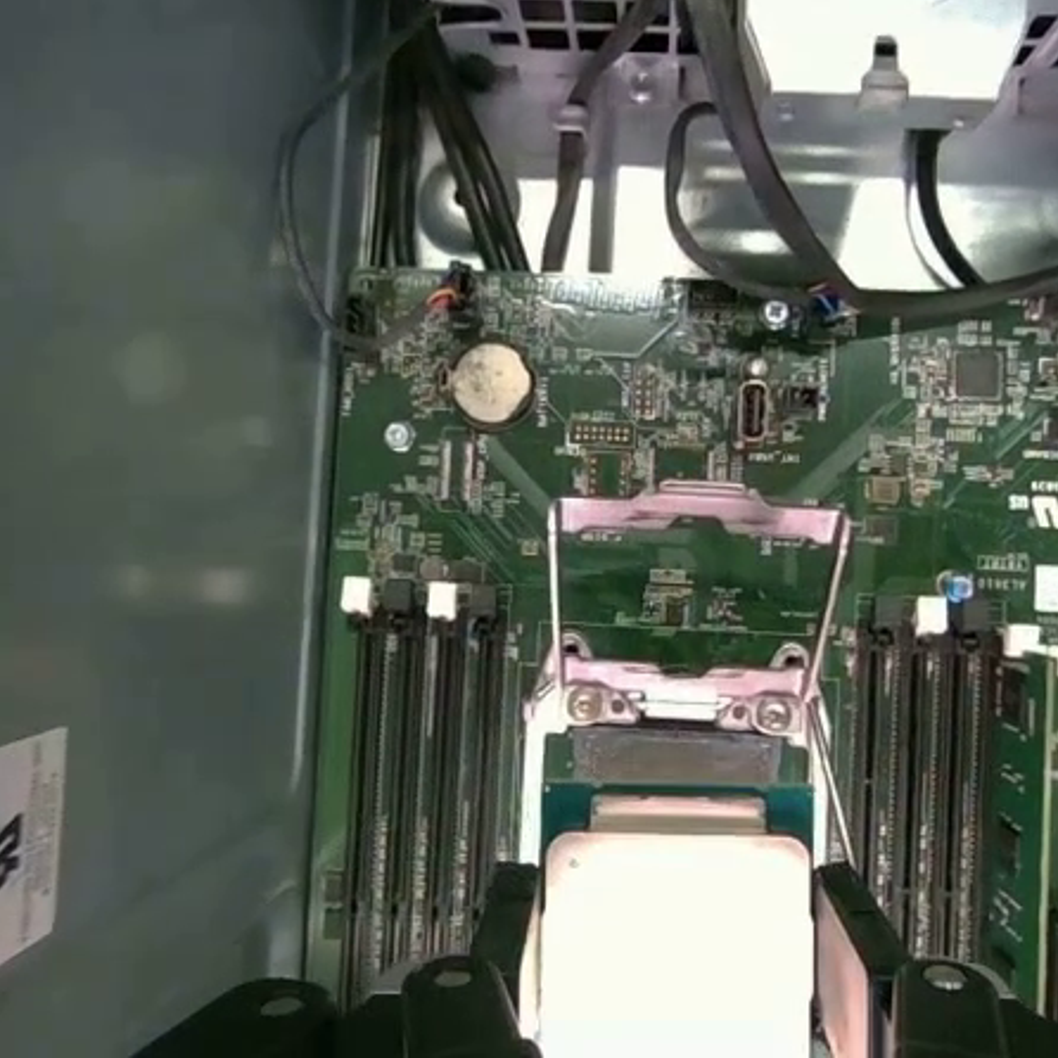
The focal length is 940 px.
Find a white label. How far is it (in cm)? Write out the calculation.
Location: (22, 798)
Endpoints: (11, 959), (27, 739)
Size in pixels = sqrt((27 - 11)^2 + (959 - 739)^2) = 221 px
Actual size ≈ 3.0 cm
Distance from the camera = focal length * actual size / size in pixels = 940 * 3.0 / 221 = 12.8 cm
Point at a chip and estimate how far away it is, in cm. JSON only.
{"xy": [978, 368], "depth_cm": 23.8}
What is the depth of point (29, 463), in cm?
12.2
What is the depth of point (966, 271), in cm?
24.1
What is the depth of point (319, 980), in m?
0.234
